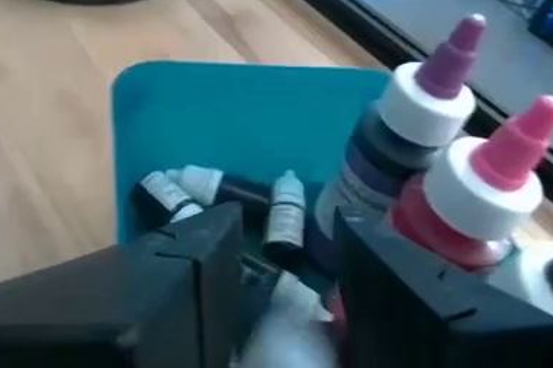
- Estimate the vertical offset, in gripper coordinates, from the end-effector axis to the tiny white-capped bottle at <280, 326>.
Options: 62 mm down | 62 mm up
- 62 mm down
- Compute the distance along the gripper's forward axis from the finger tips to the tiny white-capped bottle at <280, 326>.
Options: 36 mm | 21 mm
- 36 mm
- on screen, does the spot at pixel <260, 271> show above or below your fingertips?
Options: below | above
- below
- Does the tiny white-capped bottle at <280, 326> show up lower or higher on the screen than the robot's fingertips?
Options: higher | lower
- lower
